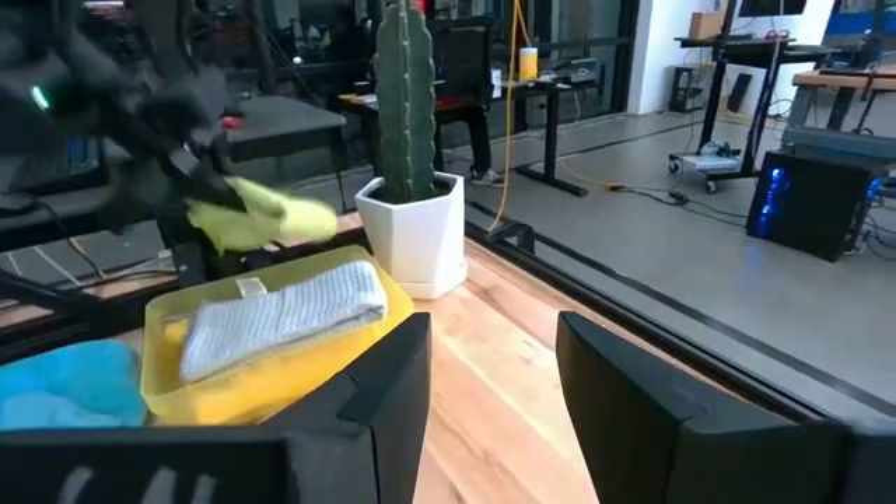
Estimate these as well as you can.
What side-to-side motion aligns the claw with the grey waffle towel located at <333, 303>? Roughly is fine. Tell me briefly.
Answer:
About 0.14m left.
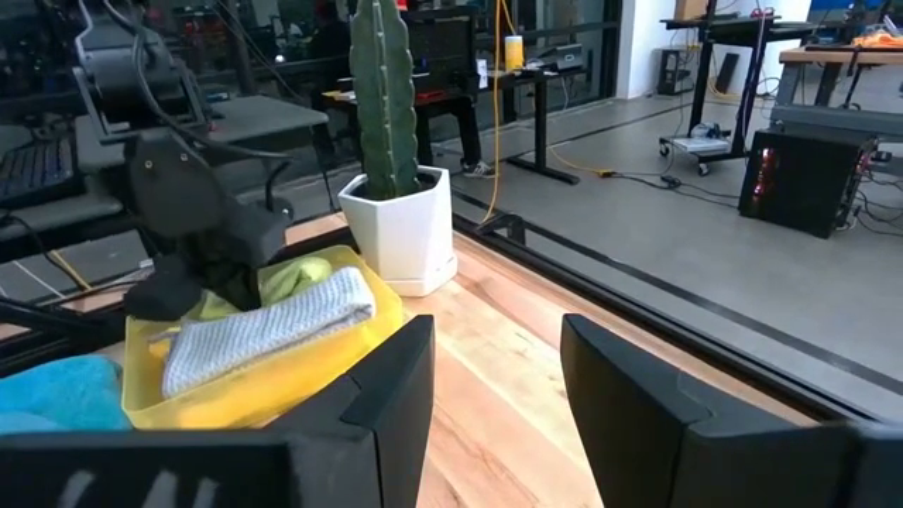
What side-to-side motion aligns the claw with the grey waffle towel located at <220, 345>? Roughly is fine. Tell me briefly.
Answer:
About 0.24m left.
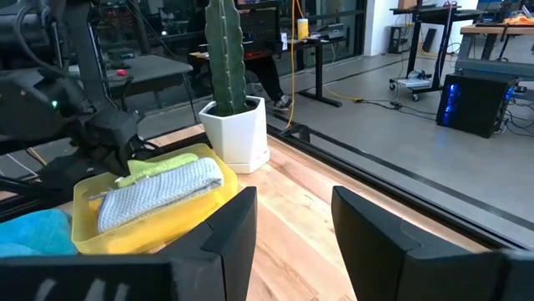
What side-to-side motion aligns the claw with the grey waffle towel located at <177, 185>? Roughly is fine. Tell me briefly.
Answer:
About 0.17m left.
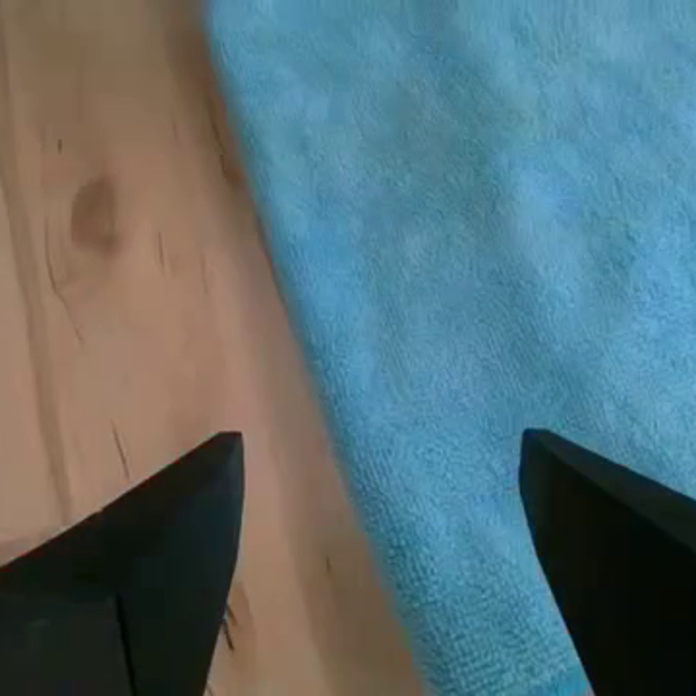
What side-to-side motion aligns the claw with the blue towel located at <600, 223>? Roughly is fine. Tell me briefly.
Answer:
About 0.08m right.
